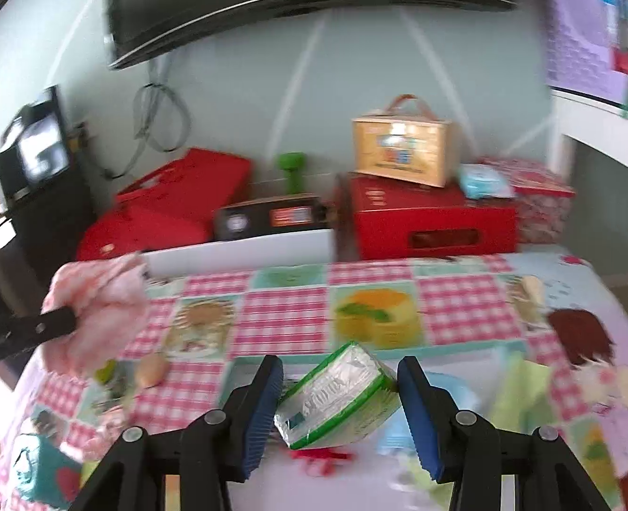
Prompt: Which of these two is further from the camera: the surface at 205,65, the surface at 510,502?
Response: The surface at 205,65.

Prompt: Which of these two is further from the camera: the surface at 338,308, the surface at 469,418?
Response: The surface at 338,308.

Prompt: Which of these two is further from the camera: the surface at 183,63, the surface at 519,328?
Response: The surface at 183,63.

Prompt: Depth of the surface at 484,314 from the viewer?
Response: 317 millimetres.

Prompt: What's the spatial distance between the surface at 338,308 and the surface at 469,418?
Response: 309 millimetres.

